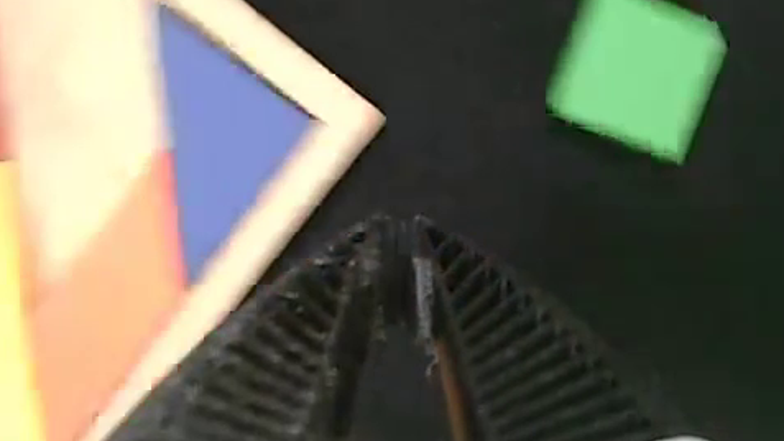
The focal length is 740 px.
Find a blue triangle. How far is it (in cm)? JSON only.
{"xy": [234, 127], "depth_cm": 18.2}
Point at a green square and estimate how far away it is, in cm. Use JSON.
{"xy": [640, 61], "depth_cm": 19.2}
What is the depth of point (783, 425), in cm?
21.0
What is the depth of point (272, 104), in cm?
18.4
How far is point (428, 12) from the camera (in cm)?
19.2
